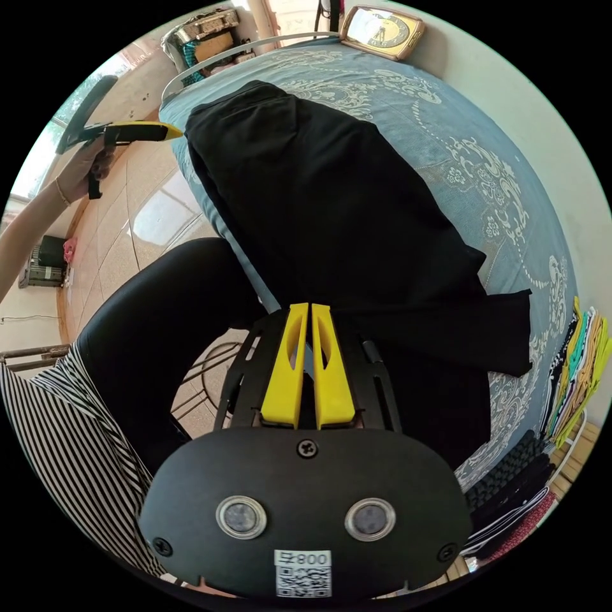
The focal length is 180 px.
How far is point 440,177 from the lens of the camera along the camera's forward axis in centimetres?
22.6

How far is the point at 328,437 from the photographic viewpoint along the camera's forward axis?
4.7 centimetres

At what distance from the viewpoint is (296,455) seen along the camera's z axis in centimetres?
4.2
